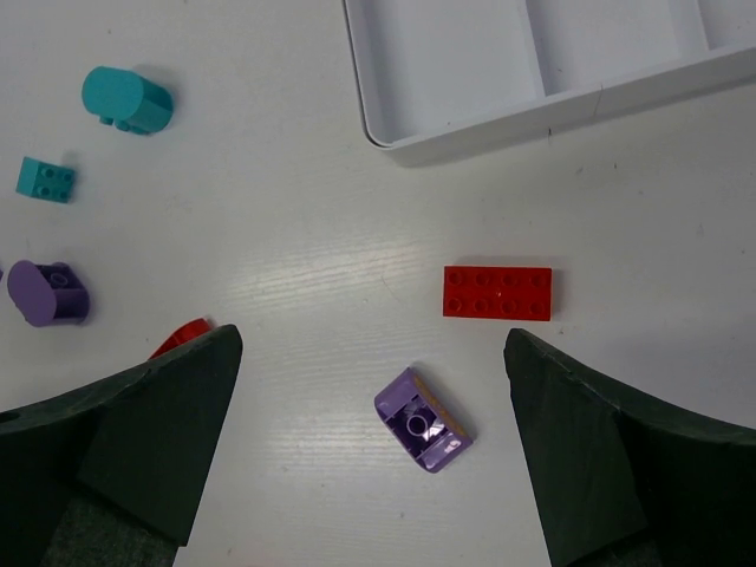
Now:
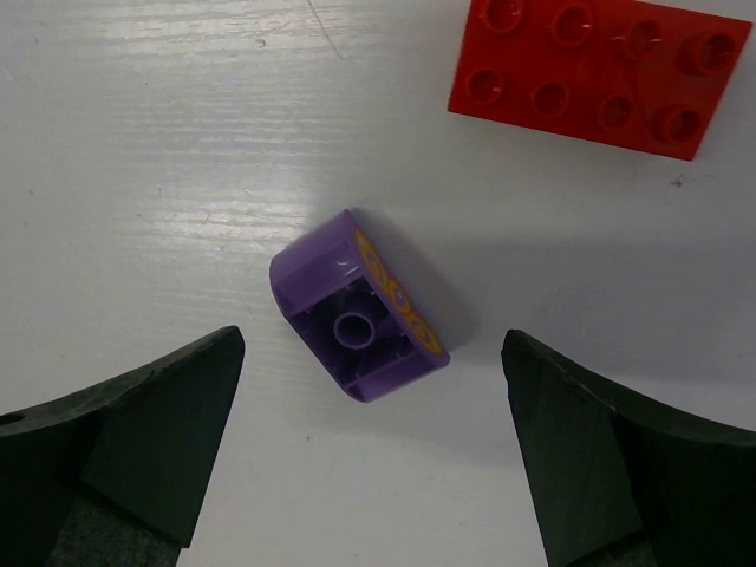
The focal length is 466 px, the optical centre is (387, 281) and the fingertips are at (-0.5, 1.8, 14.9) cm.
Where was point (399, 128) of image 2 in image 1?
[426, 326]
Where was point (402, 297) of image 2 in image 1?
[440, 407]
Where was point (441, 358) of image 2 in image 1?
[466, 440]
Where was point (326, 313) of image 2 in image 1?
[404, 417]
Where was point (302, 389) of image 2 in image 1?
[398, 475]
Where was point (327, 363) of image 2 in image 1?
[405, 445]
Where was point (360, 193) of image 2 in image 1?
[414, 358]
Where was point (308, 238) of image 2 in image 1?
[392, 382]
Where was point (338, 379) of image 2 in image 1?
[412, 455]
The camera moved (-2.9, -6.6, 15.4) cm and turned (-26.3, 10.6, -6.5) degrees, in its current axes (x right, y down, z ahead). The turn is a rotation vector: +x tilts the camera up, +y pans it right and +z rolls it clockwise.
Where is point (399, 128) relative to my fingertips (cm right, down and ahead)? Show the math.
Same point in image 1: (426, 326)
Lens distortion: small
Corrected for the turn = (426, 326) rotated by (26.3, -10.6, 6.5) degrees = (345, 103)
Disparity in x = 345 − 399 = -54 px
Pixels from centre = 345 − 387 = -42 px
Depth = (focal length × move right − pixels from centre × move ahead) ÷ disparity = (466 × (-2.9) − (-42) × 15.4) ÷ (-54) = (-1351.4 − (-646.8)) ÷ (-54) = -704.6 ÷ (-54) = 13.0 cm
Right of the camera = (x − centre x) × depth ÷ focal length = (399 − 387) × 13.0 ÷ 466 = 0.3 cm
Down from the camera = (y − centre y) × depth ÷ focal length = (128 − 281) × 13.0 ÷ 466 = -4.3 cm
From the fingertips = (right, down, depth) − fingertips = (0.3, -4.3, 13.0) − (-0.5, 1.8, 14.9) = (0.8, -6.1, -1.9) cm
Between the fingers? no
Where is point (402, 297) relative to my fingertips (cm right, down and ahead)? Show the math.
Same point in image 1: (440, 407)
Lens distortion: small
Corrected for the turn = (440, 407) rotated by (26.3, -10.6, 6.5) degrees = (350, 189)
Disparity in y = 189 − 297 = -108 px
Pixels from centre = 189 − 281 = -92 px
Depth = (focal length × move down − pixels from centre × move ahead) ÷ disparity = (466 × (-6.6) − (-92) × 15.4) ÷ (-108) = (-3075.6 − (-1416.8)) ÷ (-108) = -1658.8 ÷ (-108) = 15.4 cm
Right of the camera = (x − centre x) × depth ÷ focal length = (402 − 387) × 15.4 ÷ 466 = 0.5 cm
Down from the camera = (y − centre y) × depth ÷ focal length = (297 − 281) × 15.4 ÷ 466 = 0.5 cm
From the fingertips = (right, down, depth) − fingertips = (0.5, 0.5, 15.4) − (-0.5, 1.8, 14.9) = (1.0, -1.3, 0.5) cm
Between the fingers? maybe
